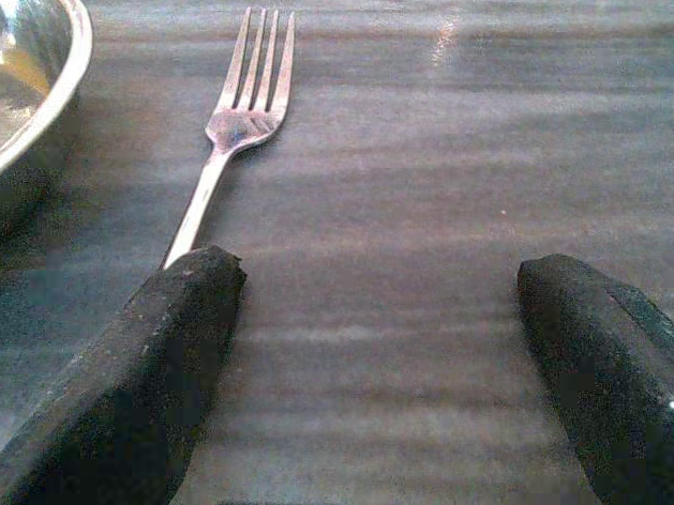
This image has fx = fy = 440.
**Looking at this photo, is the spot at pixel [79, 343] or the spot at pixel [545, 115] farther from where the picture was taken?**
the spot at pixel [545, 115]

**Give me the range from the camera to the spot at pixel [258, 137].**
0.12 m

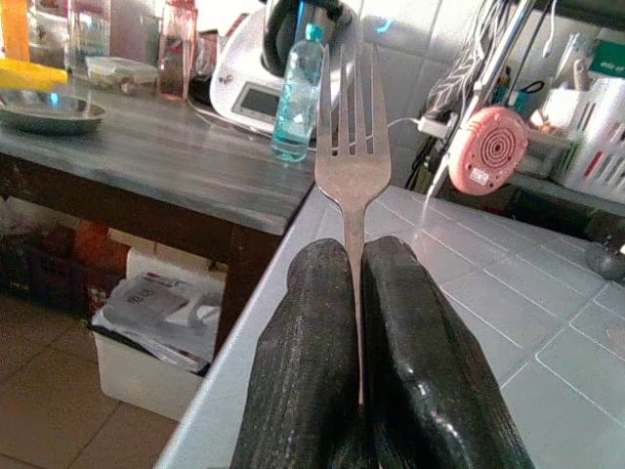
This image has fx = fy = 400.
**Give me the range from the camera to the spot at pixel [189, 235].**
0.53 m

